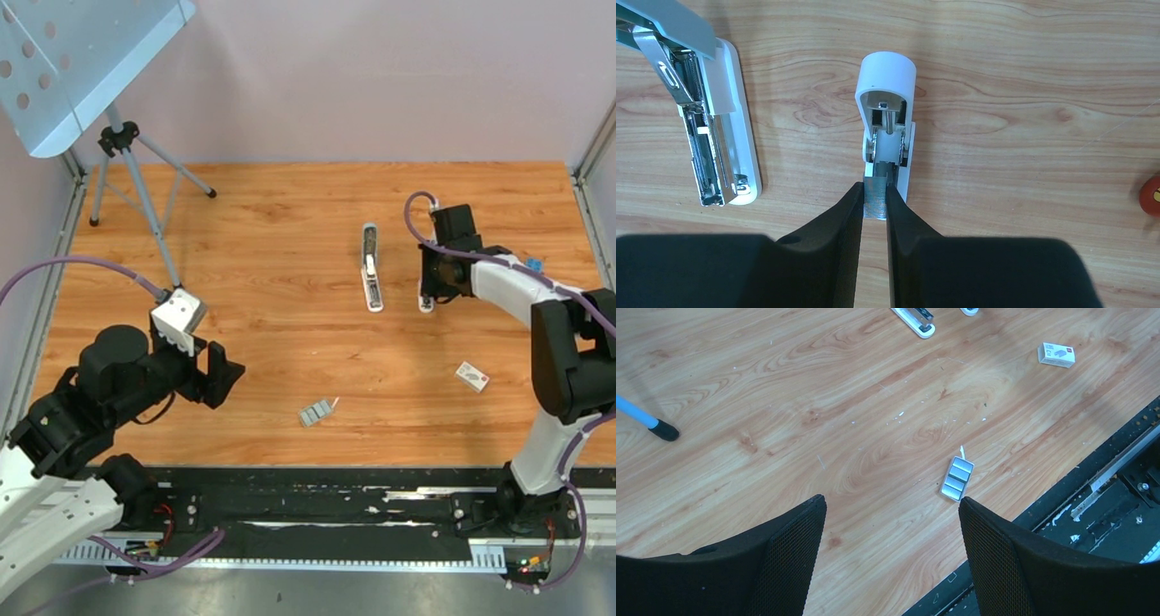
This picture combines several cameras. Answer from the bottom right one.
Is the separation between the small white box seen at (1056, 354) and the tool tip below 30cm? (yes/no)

No.

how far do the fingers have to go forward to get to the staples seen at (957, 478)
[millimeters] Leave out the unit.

144

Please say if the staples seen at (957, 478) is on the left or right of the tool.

right

